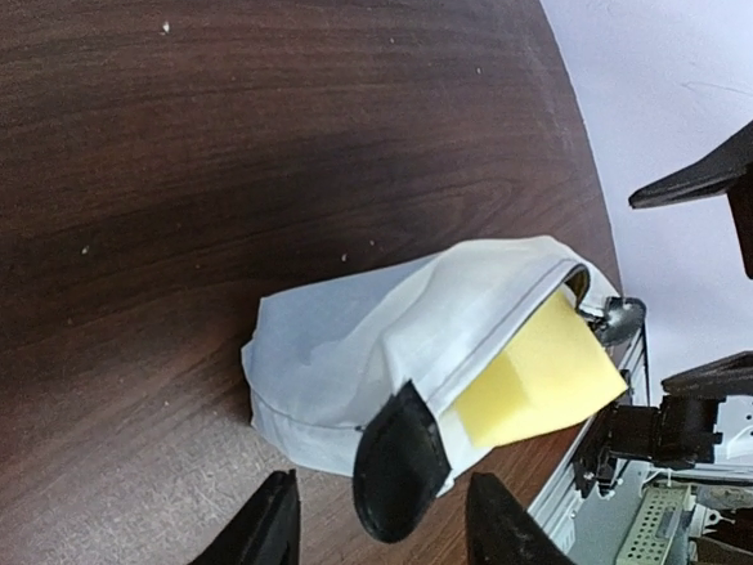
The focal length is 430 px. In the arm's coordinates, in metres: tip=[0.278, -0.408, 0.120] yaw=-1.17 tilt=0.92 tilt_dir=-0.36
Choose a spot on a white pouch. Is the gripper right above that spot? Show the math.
White pouch: at (335, 346)
Where the gripper would land: (384, 493)
Error right in the picture ≈ 0.022 m (measured parallel to the ground, though from here the point appears left of the landing spot)
Error up in the picture ≈ 0.035 m
Picture right, in the arm's axes = (cos(yaw), sin(yaw)) = (cos(-1.17), sin(-1.17)) = (0.390, -0.921)
Picture up, in the arm's axes = (-sin(yaw), cos(yaw)) = (0.921, 0.390)
Move = error right * picture right + error up * picture up = 0.022 * (0.390, -0.921) + 0.035 * (0.921, 0.390) = (0.041, -0.007) m
Target = tip + move = (0.278, -0.408) + (0.041, -0.007) = (0.319, -0.415) m
Length of the move = sqrt(0.041^2 + (-0.007)^2) = 0.042 m
Lined up (within 0.02 m)? 0.042 >= 0.02, so no
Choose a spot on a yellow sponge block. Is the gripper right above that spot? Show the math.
Yellow sponge block: at (552, 377)
Where the gripper would land: (384, 493)
Error right in the picture ≈ 0.082 m
Error up in the picture ≈ 0.023 m
Picture right, in the arm's axes = (cos(yaw), sin(yaw)) = (cos(-1.17), sin(-1.17)) = (0.390, -0.921)
Picture up, in the arm's axes = (-sin(yaw), cos(yaw)) = (0.921, 0.390)
Move = error right * picture right + error up * picture up = 0.082 * (0.390, -0.921) + 0.023 * (0.921, 0.390) = (0.053, -0.067) m
Target = tip + move = (0.278, -0.408) + (0.053, -0.067) = (0.331, -0.475) m
Length of the move = sqrt(0.053^2 + (-0.067)^2) = 0.085 m
Lined up (within 0.02 m)? 0.085 >= 0.02, so no
